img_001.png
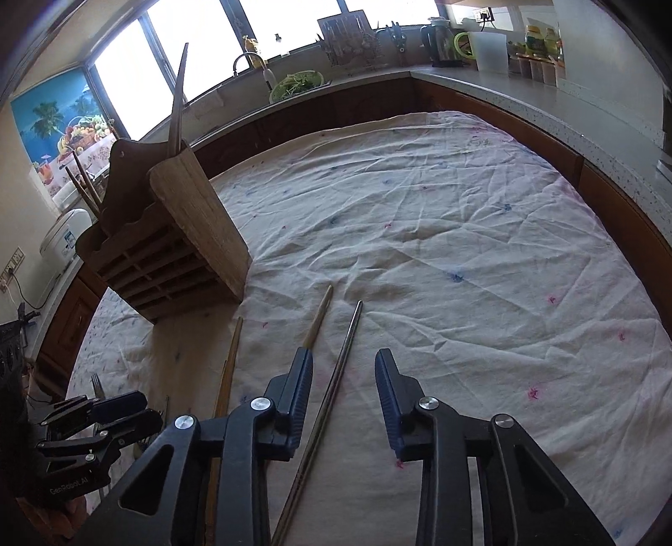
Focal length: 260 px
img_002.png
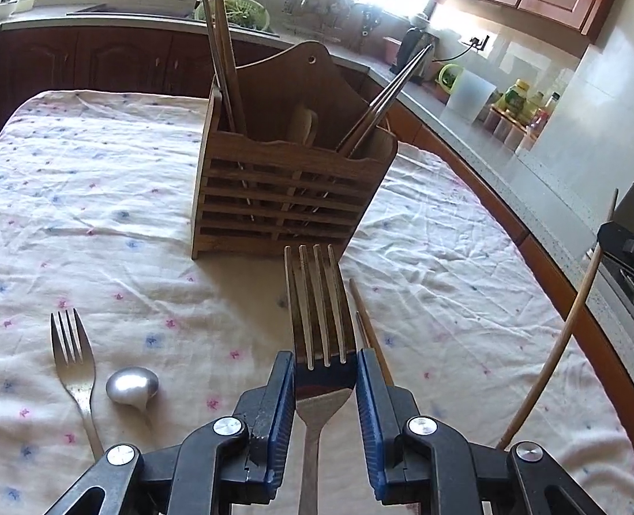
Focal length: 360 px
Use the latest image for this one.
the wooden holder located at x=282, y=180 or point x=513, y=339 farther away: point x=513, y=339
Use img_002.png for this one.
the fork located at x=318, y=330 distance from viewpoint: 5 in
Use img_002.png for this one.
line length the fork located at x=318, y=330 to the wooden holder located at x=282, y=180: 7 in
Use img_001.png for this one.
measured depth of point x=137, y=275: 7 in
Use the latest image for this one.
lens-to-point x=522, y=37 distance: 43 in
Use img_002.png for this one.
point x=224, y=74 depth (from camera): 10 in
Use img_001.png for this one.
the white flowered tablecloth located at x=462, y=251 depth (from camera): 7 in
